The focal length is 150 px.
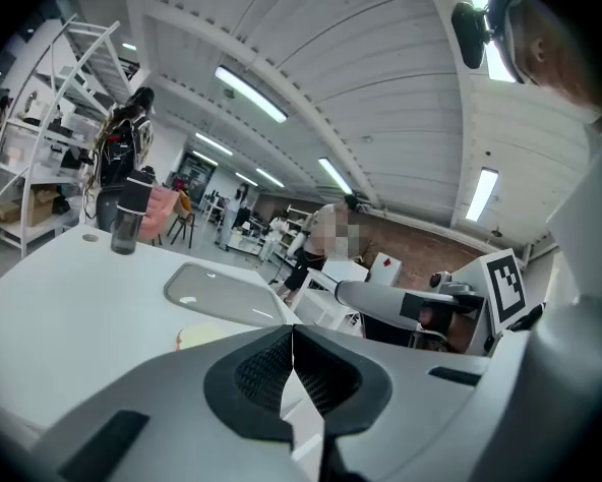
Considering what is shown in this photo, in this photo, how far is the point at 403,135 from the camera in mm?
1759

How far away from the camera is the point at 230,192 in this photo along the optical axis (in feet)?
18.001

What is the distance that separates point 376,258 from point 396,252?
73.7cm

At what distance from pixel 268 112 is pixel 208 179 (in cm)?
423.0

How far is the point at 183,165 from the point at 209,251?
404.7 cm

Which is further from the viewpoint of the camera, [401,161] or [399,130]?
[401,161]

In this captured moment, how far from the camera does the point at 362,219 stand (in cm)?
430.8

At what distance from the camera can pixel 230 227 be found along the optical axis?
3.403 meters

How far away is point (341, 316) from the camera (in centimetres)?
123.7

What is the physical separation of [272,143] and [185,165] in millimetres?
3423

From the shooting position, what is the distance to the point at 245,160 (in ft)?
16.050

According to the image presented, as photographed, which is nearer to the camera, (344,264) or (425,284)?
(344,264)

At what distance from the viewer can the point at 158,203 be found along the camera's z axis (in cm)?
170.0

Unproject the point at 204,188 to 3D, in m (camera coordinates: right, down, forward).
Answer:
(-3.550, -1.984, 4.989)

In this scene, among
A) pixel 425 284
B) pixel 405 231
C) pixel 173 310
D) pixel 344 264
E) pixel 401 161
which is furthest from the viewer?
pixel 405 231

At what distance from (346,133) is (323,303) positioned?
263.6 centimetres

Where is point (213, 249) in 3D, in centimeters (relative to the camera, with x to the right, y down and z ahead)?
(-190.7, 18.0, 304.2)

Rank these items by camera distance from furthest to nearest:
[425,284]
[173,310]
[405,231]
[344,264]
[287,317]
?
[405,231] → [425,284] → [344,264] → [287,317] → [173,310]

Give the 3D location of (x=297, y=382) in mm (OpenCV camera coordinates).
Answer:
(-4, 299, 253)

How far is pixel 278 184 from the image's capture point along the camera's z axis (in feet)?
17.674

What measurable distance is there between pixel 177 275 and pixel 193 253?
244.1 centimetres

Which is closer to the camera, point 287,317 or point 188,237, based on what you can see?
point 287,317

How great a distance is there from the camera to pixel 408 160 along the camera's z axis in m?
2.139
